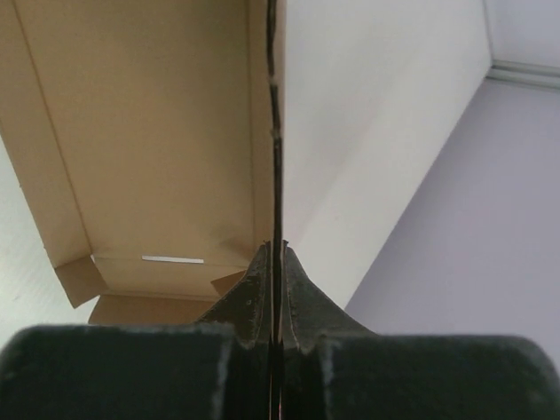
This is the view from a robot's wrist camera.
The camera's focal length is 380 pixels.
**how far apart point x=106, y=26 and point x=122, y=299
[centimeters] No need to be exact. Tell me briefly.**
Just about 19 centimeters.

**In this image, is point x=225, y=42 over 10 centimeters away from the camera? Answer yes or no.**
Yes

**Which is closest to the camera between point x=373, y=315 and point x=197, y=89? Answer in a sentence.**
Point x=197, y=89 is nearer.

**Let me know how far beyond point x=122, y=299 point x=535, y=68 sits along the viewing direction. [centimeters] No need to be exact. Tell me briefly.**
Around 37 centimeters deeper.

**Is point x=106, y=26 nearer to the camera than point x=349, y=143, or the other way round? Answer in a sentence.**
That would be point x=106, y=26.

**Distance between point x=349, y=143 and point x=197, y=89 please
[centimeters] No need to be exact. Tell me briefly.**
About 30 centimeters.

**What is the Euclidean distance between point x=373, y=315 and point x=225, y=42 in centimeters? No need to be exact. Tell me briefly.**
approx 59 centimeters

